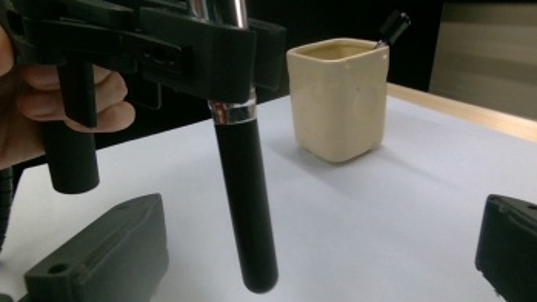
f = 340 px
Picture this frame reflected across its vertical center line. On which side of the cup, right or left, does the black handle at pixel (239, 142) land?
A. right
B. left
A.
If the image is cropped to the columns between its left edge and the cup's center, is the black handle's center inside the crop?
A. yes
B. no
A.
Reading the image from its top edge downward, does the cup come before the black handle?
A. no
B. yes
B.
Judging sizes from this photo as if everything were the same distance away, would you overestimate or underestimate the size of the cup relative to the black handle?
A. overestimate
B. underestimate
B.
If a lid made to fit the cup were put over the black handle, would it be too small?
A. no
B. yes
A.
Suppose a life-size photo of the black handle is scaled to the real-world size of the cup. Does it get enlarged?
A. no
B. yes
B.
